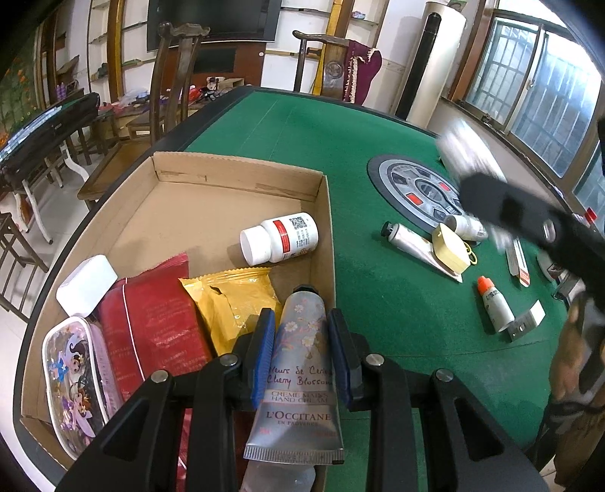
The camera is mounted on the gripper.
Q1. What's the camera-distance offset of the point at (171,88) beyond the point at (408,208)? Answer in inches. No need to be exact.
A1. 9 inches

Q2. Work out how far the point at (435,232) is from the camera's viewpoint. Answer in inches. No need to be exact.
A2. 10 inches

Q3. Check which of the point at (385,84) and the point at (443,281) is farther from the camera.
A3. the point at (385,84)

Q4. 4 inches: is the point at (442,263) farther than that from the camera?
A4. yes

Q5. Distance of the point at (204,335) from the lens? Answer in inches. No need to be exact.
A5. 5 inches

